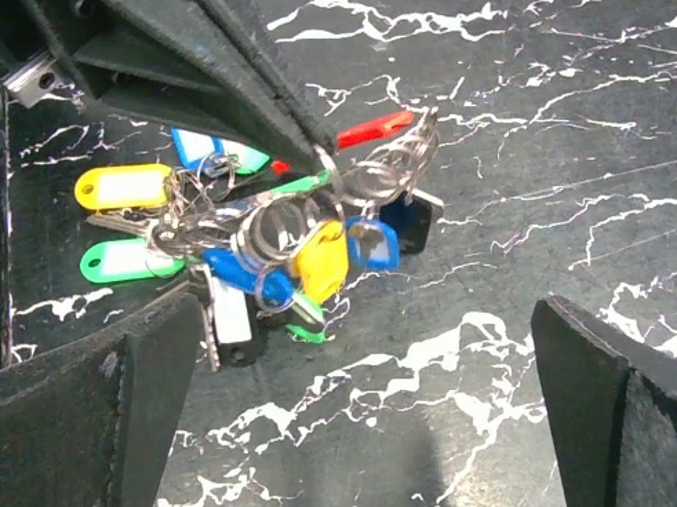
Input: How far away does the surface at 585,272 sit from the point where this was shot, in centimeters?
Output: Roughly 27.9 centimeters.
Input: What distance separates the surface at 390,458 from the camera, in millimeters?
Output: It's 251 millimeters away.
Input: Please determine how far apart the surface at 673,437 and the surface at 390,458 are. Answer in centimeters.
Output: roughly 18.9 centimeters
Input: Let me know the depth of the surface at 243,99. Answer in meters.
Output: Around 0.174 meters.
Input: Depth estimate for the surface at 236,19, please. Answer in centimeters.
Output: It's about 16.6 centimeters away.
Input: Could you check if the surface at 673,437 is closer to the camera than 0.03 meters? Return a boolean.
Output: False
